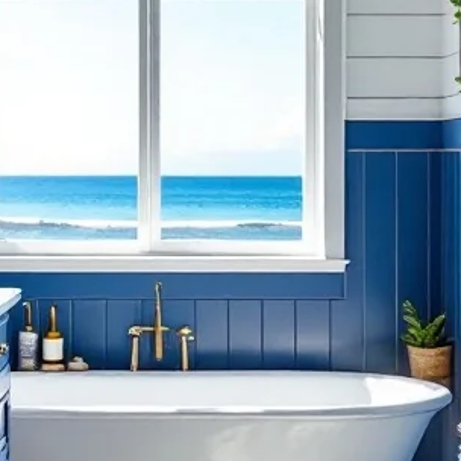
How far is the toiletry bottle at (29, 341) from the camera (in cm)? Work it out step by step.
Endpoints: (28, 302), (28, 371)
True span ≈ 24.2 cm
Span in the image = 371 − 302 = 69 px
Focal length ≈ 1370 px
Depth = focal length × true span / span in the image = 1370 × 24.2 / 69 = 480.5 cm
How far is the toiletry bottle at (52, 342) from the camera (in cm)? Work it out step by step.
Endpoints: (53, 305), (52, 371)
True span ≈ 22.8 cm
Span in the image = √((53 − 52)² + (371 − 305)²) = 66 px
Depth = focal length × true span / span in the image = 1370 × 22.8 / 66 = 473.3 cm
